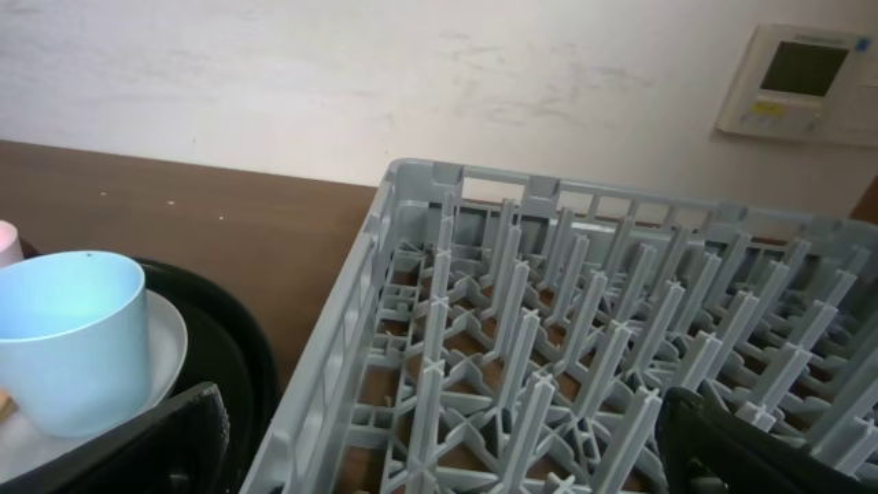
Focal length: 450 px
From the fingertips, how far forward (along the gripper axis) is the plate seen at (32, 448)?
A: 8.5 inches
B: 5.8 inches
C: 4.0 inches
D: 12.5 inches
C

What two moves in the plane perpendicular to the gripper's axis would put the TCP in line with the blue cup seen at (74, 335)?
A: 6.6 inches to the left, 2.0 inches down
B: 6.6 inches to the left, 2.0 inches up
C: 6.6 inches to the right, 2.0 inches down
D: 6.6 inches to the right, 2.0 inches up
A

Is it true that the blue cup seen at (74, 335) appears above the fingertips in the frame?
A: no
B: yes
B

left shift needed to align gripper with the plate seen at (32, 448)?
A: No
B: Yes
B

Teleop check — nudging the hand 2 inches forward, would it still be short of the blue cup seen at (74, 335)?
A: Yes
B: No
A

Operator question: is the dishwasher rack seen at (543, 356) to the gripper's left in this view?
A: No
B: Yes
A

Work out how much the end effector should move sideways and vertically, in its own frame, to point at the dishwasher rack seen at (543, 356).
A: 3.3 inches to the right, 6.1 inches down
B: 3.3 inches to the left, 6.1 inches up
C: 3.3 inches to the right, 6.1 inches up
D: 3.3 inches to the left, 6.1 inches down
A

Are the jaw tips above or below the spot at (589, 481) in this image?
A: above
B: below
A

